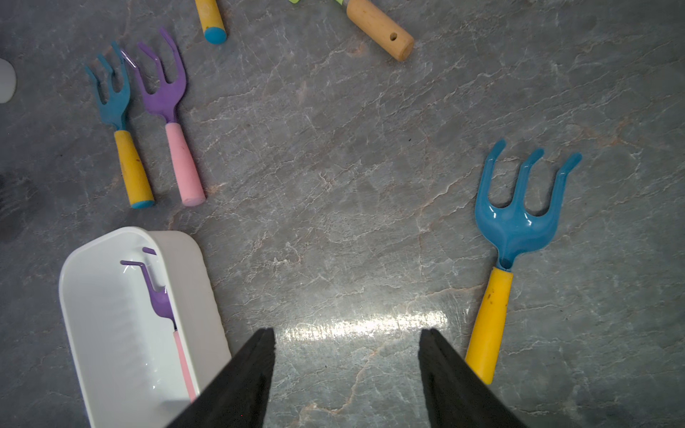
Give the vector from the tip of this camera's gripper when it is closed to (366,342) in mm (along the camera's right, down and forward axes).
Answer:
(25, 90, 175)

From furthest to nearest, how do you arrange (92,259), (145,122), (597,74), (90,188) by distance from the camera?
(90,188), (145,122), (92,259), (597,74)

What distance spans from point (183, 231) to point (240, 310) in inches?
5.02

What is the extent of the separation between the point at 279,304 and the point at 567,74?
375 millimetres

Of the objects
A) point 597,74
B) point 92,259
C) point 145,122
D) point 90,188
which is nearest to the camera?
point 597,74

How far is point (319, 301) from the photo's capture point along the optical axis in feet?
0.924

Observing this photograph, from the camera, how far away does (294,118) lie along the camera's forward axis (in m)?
0.287

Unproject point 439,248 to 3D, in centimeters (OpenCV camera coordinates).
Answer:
(10.1, 4.0, 25.3)

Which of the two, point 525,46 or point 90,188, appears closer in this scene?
point 525,46

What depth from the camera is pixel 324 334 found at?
281 mm

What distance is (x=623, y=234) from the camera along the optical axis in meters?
0.219

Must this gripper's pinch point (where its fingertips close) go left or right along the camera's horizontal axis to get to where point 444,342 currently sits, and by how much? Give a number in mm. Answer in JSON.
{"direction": "right", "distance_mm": 34}

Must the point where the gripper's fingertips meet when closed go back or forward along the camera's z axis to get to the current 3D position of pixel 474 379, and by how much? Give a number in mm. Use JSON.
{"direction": "back", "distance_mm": 26}

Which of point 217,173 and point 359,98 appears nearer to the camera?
point 359,98

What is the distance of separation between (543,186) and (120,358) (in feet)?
1.722

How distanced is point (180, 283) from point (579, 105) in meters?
0.442

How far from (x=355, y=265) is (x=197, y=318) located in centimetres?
18.8

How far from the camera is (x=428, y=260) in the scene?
0.255 m

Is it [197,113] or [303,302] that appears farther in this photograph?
[197,113]

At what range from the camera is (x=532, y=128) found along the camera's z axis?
0.234m

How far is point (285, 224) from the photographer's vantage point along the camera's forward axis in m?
0.290

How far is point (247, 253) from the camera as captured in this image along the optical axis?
30.2 centimetres

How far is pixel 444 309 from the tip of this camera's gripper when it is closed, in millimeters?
195

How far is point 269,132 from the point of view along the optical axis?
0.294 meters

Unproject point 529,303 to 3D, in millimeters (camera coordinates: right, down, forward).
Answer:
(182, 87, 236)

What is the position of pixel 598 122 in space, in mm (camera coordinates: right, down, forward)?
(236, -74, 222)

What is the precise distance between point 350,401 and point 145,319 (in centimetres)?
29.7
